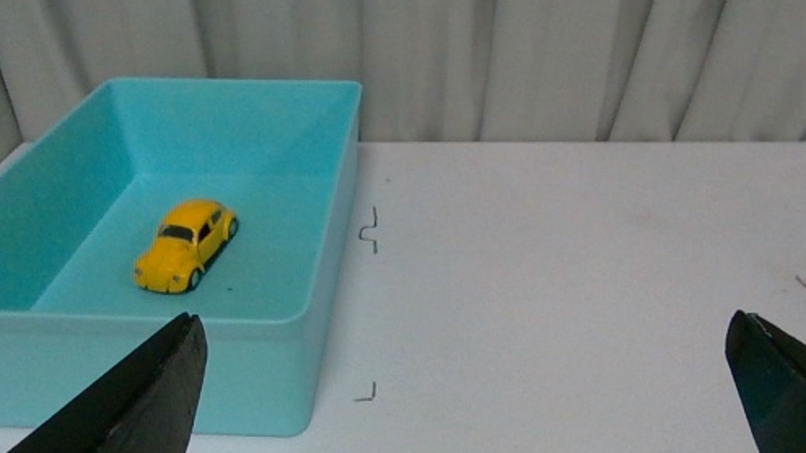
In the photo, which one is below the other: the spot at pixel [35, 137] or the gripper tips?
the gripper tips

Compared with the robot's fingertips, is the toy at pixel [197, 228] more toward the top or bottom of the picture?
top

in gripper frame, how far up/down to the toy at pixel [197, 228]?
down by 20.4 centimetres

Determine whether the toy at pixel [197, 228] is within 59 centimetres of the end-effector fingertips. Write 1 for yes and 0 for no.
1

